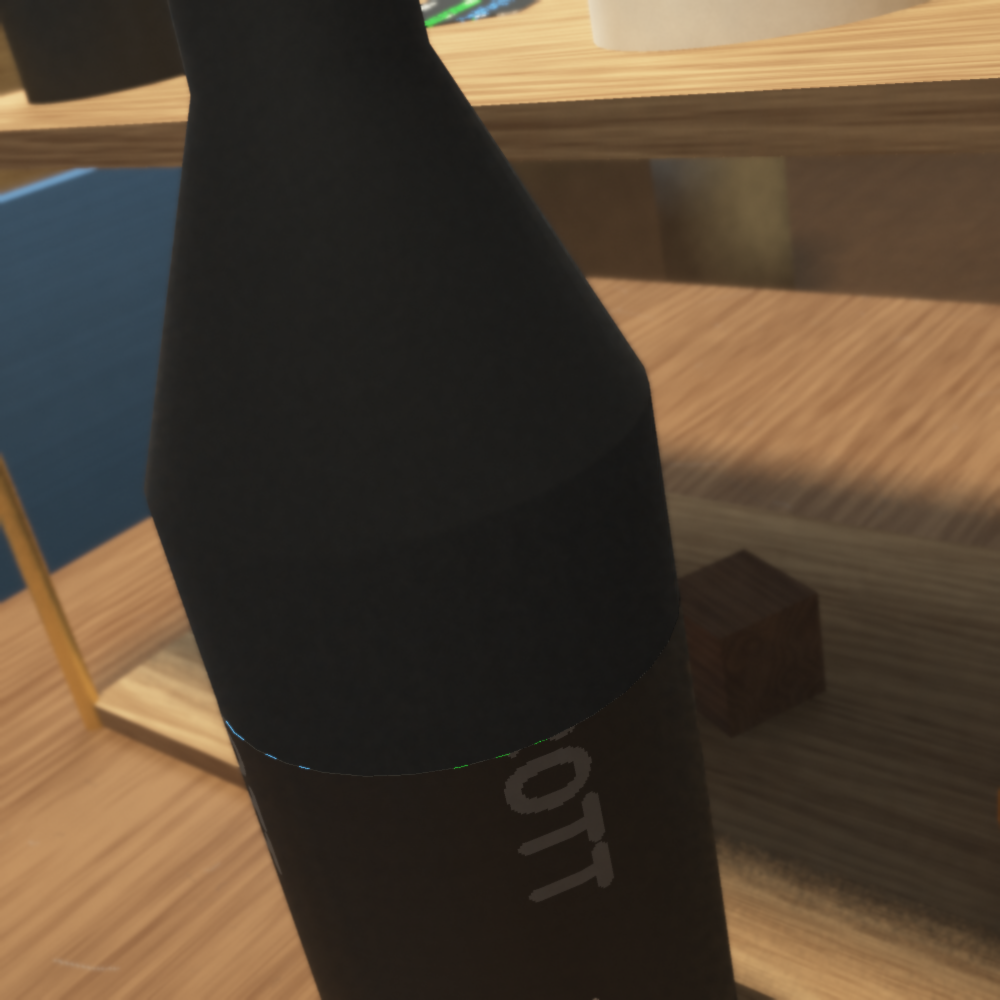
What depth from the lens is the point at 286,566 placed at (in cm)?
15.8

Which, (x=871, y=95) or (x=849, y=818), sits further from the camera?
(x=849, y=818)

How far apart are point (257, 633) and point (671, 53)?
14.0cm

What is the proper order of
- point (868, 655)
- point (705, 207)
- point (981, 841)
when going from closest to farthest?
point (981, 841) < point (868, 655) < point (705, 207)

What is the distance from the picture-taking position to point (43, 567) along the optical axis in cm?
44.0

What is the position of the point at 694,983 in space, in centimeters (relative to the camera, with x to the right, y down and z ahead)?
(3.2, 8.0, 21.0)

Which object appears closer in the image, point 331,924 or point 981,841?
point 331,924

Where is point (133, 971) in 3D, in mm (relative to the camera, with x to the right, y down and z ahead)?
(-103, 133, 356)

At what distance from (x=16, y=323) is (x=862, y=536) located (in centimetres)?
44.1

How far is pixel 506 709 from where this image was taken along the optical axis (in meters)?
0.168

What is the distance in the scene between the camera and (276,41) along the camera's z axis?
0.490 feet

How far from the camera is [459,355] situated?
15.5cm

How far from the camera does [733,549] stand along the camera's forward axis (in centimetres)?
47.9

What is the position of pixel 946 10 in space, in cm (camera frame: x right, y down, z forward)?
(7.9, -8.7, 22.5)

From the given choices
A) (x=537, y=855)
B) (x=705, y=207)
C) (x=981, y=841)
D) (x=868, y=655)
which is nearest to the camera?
(x=537, y=855)

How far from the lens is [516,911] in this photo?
0.183 meters

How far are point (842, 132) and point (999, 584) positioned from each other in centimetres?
27.9

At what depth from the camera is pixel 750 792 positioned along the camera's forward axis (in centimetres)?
35.9

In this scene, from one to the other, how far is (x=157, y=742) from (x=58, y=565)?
11.16 inches

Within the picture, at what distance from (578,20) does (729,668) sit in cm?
18.5

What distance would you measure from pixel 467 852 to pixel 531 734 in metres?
0.021

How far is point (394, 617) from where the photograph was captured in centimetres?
16.0

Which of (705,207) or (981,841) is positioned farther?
(705,207)
